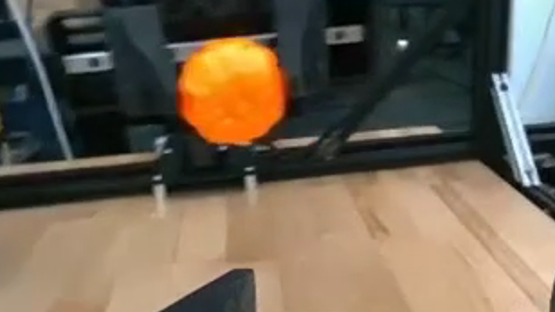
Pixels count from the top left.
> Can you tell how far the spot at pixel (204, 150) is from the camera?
73.8 cm
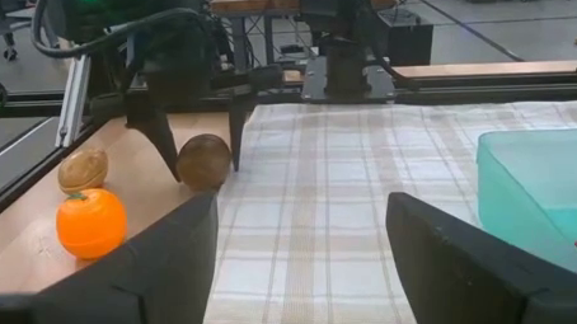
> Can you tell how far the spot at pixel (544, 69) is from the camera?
64.4 cm
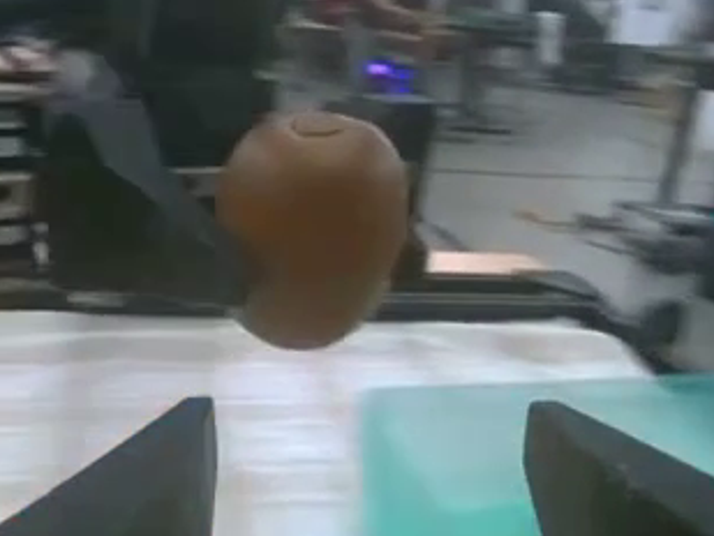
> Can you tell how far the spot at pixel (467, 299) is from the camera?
65.0 cm
